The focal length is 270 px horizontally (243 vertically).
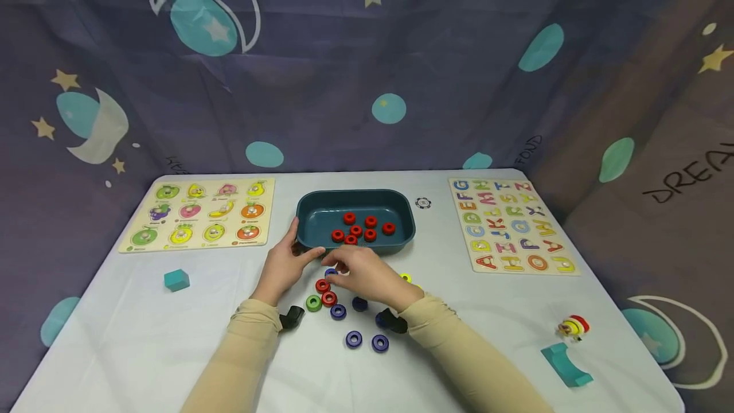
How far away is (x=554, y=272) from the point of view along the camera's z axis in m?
0.549

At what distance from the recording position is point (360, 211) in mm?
631

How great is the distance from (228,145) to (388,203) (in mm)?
415

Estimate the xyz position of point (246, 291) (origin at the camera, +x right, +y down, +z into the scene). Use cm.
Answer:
(-21.7, 18.3, 52.1)

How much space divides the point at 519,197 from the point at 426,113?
1.117 feet

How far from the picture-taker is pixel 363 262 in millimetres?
395

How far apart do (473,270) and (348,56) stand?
0.517 m

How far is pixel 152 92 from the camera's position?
51.8 centimetres

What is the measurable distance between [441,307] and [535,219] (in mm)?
428

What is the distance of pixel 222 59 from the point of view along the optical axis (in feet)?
1.586

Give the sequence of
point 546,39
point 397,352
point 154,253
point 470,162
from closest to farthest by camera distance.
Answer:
point 397,352 → point 546,39 → point 154,253 → point 470,162

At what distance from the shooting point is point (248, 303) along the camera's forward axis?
0.417 m

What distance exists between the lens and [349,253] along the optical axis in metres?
0.412

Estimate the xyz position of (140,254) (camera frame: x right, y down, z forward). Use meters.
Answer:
(-0.453, 0.110, 0.557)

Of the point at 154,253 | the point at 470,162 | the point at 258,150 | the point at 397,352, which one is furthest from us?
the point at 470,162

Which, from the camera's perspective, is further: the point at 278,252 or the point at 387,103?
the point at 387,103

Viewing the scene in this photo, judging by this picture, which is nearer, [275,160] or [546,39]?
[546,39]

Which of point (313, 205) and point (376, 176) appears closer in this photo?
point (313, 205)

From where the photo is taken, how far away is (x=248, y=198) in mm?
665

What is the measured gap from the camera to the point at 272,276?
17.32 inches

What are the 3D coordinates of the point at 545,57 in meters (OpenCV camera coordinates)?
(0.361, -0.320, 0.519)

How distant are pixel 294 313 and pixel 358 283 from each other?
159 millimetres

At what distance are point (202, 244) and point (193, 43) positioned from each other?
1.364 feet
